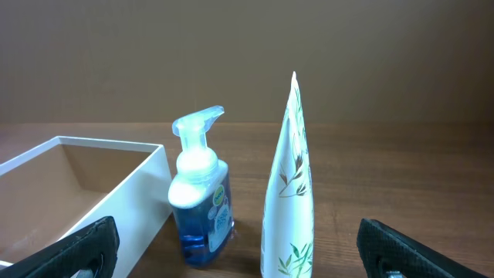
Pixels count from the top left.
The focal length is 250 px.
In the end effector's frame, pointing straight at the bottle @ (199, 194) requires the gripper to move down.
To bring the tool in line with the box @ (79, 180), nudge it left.
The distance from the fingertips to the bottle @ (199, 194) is 6.1 in.
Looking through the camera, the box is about 15.9 in away.
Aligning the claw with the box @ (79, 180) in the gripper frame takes 10.6 in to the left and 6.3 in down.
